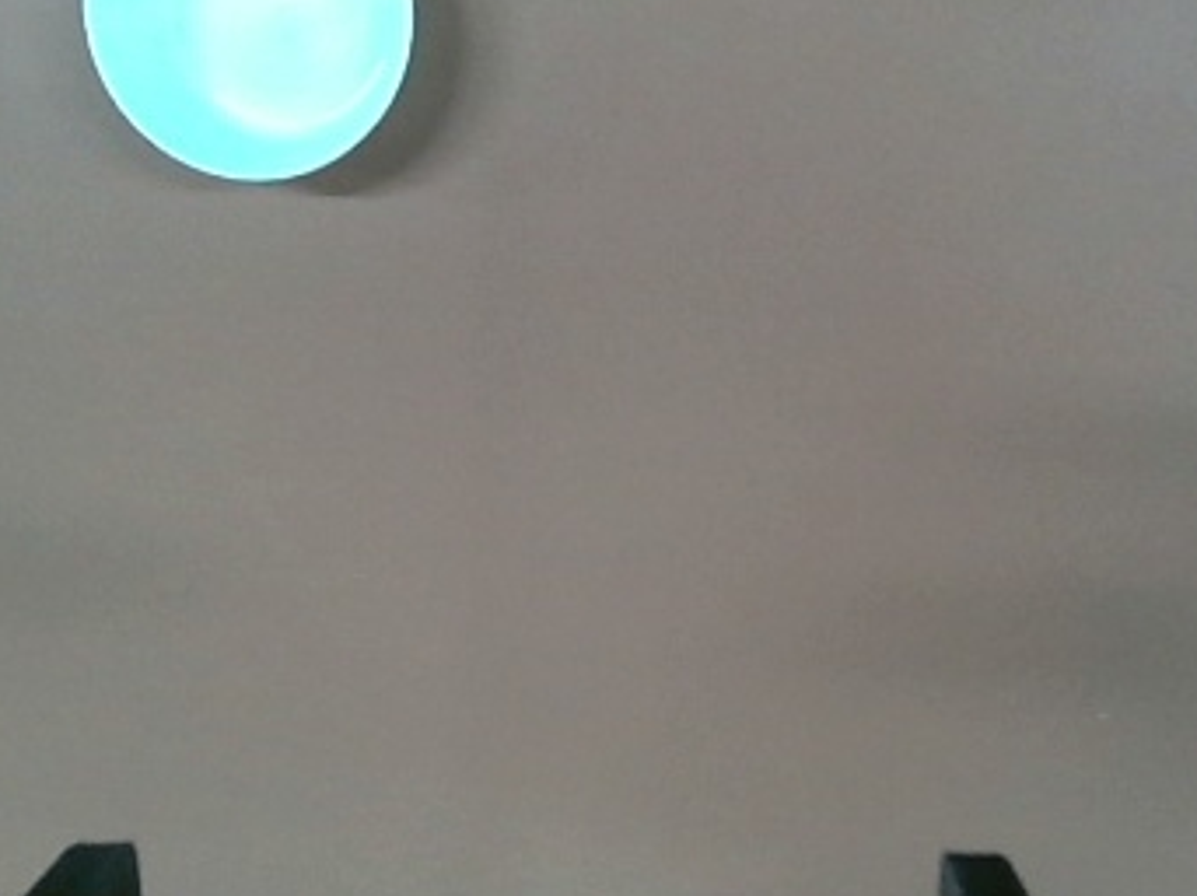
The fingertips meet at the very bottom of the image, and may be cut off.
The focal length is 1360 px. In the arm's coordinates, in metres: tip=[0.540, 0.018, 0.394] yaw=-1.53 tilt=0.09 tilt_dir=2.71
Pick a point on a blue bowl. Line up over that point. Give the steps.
Blue bowl: at (250, 1)
Where the gripper would land: (647, 346)
Error right in the picture ≈ -0.150 m
Error up in the picture ≈ 0.135 m
Picture right, in the arm's axes = (cos(yaw), sin(yaw)) = (cos(-1.53), sin(-1.53)) = (0.041, -0.999)
Picture up, in the arm's axes = (-sin(yaw), cos(yaw)) = (0.999, 0.041)
Move = error right · picture right + error up · picture up = -0.150 · (0.041, -0.999) + 0.135 · (0.999, 0.041) = (0.129, 0.155) m
New position = tip + move = (0.540, 0.018) + (0.129, 0.155) = (0.669, 0.173) m
Distance to move = √(0.129² + 0.155²) = 0.202 m
Lined up already (within 0.02 m)? 0.202 ≥ 0.02, so no
